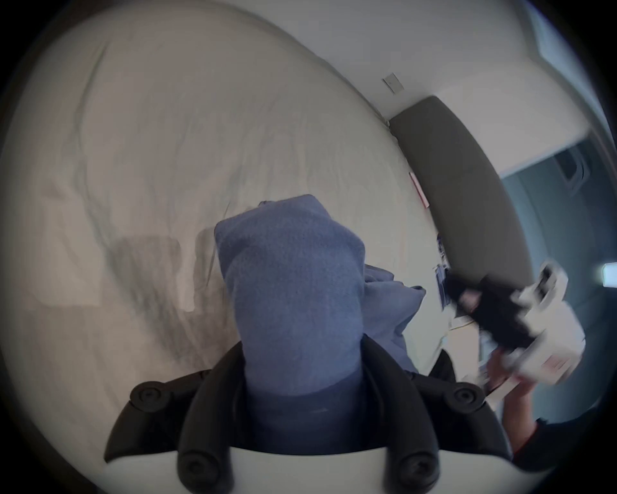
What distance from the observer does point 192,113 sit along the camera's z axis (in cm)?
10.9

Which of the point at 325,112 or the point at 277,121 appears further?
the point at 325,112

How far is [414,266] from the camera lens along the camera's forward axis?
357 millimetres

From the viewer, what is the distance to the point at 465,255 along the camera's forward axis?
2.384ft

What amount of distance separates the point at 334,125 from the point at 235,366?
388 mm

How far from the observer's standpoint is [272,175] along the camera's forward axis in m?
0.155

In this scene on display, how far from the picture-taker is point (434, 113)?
0.855m

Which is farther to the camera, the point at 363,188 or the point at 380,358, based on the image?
the point at 363,188

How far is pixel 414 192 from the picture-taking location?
676 mm

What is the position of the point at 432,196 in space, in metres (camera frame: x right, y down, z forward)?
(0.734, -0.303, 0.897)

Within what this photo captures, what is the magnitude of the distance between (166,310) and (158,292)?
0.035 ft

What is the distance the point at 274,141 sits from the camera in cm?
17.0

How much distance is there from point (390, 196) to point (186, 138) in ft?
1.305

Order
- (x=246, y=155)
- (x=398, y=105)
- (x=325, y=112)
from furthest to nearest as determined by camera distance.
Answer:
1. (x=398, y=105)
2. (x=325, y=112)
3. (x=246, y=155)

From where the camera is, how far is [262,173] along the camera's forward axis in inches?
5.78

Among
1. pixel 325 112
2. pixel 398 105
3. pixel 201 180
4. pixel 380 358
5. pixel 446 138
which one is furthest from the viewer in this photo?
pixel 398 105

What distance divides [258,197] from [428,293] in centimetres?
44.6

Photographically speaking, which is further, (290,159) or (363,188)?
(363,188)

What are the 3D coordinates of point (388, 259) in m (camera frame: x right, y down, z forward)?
(0.123, 0.018, 0.265)

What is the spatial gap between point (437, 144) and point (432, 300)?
1060mm

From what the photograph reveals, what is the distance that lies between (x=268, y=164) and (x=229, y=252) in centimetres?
11.0

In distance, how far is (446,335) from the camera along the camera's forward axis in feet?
1.498

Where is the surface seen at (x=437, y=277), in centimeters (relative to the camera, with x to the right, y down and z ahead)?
(43.4, 9.9, 51.2)
